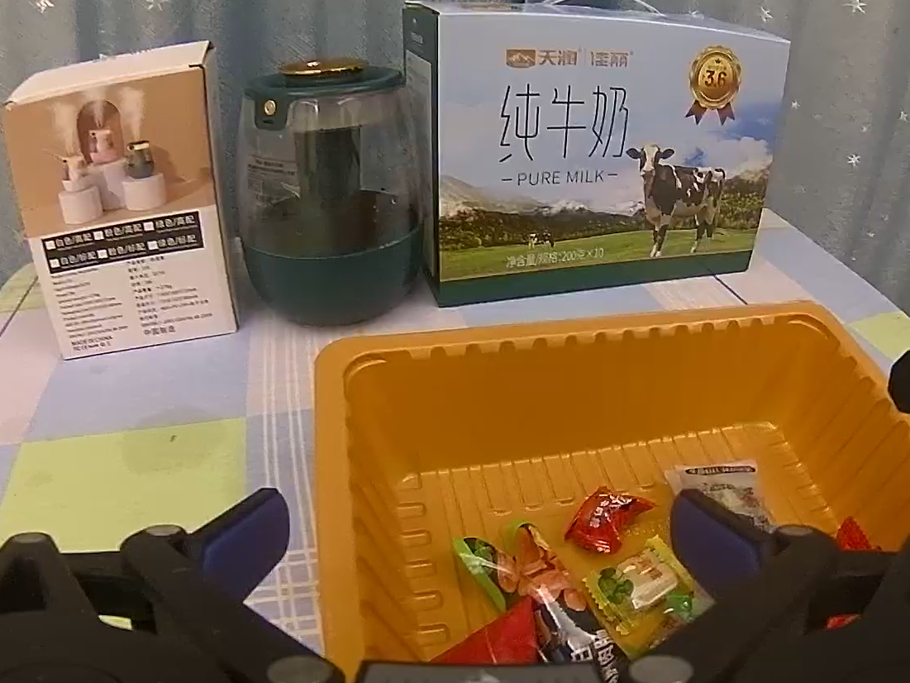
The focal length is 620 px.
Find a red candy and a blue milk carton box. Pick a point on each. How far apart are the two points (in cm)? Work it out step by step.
Red candy: at (595, 529), depth ≈ 25.6 cm
Blue milk carton box: at (595, 148), depth ≈ 39.8 cm
Difference in the image plane ≈ 21.5 cm
Depth difference = 39.8 - 25.6 = 14.2 cm
Total distance = sqrt(difference in the image plane^2 + depth difference^2) = sqrt(21.5^2 + 14.2^2) = 25.8 cm
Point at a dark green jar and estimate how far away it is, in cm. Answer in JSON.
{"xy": [329, 164], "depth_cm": 34.7}
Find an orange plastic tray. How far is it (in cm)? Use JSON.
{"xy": [453, 432], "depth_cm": 29.1}
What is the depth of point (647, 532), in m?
0.271
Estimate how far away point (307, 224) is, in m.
0.359
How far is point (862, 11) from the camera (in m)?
0.567
